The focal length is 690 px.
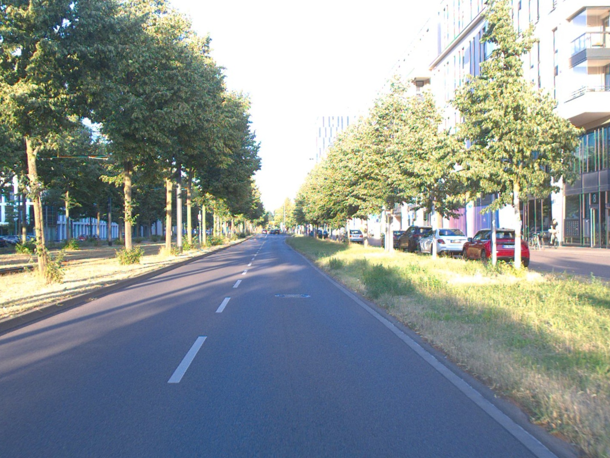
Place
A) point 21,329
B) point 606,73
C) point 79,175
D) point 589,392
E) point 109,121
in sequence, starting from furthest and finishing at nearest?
point 79,175 → point 606,73 → point 109,121 → point 21,329 → point 589,392

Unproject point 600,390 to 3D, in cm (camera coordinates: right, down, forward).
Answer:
(257, 133, 607)

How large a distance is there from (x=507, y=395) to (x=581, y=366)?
925 mm

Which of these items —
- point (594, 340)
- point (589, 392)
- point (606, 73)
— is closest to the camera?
point (589, 392)

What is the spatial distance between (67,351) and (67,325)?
258cm

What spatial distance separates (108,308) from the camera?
1384cm

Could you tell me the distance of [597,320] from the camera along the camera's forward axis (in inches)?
396

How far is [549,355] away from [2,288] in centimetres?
1461

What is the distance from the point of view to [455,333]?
9.46 m

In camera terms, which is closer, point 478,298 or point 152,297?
point 478,298

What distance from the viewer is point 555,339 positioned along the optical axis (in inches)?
325

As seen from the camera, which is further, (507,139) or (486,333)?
(507,139)

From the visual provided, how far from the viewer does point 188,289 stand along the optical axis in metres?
18.7

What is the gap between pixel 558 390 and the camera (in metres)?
6.16

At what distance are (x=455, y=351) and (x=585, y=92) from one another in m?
37.0

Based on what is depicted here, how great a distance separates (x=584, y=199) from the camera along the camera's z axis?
144 ft

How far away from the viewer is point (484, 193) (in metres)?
19.1

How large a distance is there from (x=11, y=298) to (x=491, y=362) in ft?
35.2

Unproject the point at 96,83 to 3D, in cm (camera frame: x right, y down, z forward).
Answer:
(-546, -362, 1794)

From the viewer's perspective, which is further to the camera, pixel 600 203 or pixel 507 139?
pixel 600 203

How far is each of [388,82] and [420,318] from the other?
27960 millimetres

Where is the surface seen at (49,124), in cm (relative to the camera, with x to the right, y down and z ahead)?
(-641, -251, 1722)

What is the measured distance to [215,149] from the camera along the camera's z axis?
34.1 meters
